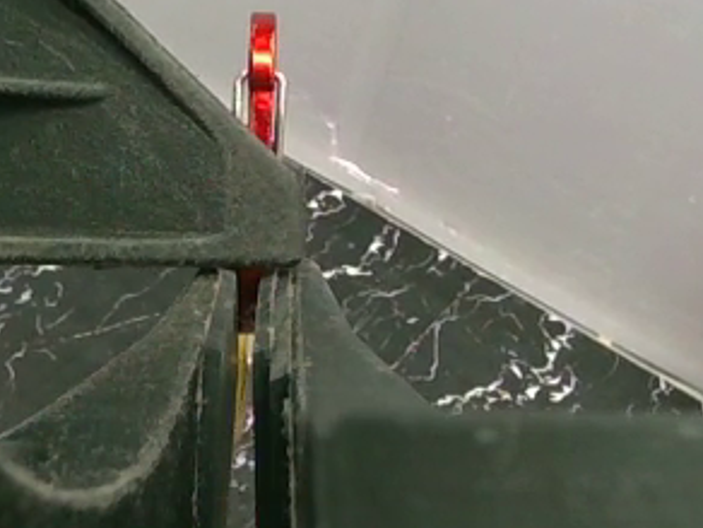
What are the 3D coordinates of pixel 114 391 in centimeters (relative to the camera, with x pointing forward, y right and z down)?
(8.9, -2.2, 1.2)

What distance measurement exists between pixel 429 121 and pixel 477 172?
0.057m

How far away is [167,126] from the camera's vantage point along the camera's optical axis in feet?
0.426

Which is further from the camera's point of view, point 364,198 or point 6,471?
point 364,198

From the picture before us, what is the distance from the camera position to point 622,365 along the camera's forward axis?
28.93 inches

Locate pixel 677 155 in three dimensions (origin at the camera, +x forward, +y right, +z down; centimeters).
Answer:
(68.5, 23.3, -7.9)

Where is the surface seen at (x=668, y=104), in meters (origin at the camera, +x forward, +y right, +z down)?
(0.672, 0.224, -0.113)

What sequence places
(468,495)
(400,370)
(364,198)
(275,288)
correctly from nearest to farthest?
(468,495) < (275,288) < (400,370) < (364,198)

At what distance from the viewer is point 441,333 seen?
0.712m

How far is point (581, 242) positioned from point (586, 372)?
104mm

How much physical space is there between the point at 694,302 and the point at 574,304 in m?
0.089

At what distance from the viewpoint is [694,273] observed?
0.722 metres

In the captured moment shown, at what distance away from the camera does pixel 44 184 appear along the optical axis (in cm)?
12.7

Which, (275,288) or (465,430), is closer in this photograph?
(465,430)

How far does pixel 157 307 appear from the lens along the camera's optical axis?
0.665 m

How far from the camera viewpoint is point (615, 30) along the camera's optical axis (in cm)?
66.5

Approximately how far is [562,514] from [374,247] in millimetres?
734

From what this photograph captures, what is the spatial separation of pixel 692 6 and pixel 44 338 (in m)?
0.484

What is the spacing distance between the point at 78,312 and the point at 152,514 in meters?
0.610

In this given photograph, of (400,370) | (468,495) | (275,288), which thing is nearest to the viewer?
(468,495)

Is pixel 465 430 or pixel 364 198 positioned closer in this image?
pixel 465 430

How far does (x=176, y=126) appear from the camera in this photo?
0.130 m

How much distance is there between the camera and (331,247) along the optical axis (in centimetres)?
75.5
